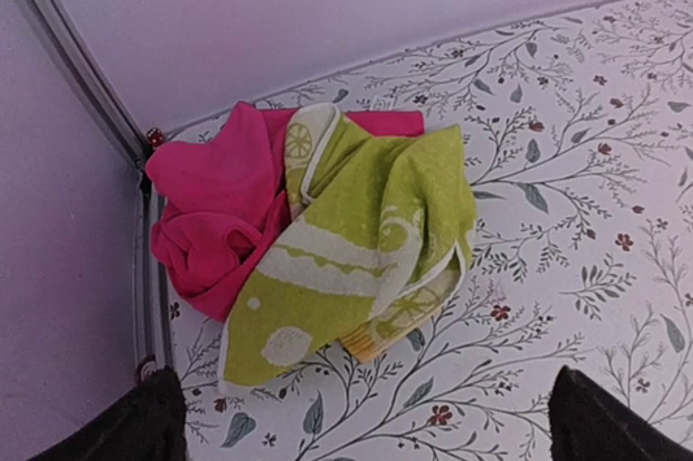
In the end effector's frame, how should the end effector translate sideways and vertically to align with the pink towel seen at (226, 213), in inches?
4.5 inches to the left and 3.5 inches down

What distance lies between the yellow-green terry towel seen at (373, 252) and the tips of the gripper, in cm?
24.3 centimeters

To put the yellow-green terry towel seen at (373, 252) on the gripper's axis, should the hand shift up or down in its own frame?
down

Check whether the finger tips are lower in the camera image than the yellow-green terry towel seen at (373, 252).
yes

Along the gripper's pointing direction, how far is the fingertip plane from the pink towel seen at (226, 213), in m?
0.237 meters

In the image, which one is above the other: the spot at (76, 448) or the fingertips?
the fingertips

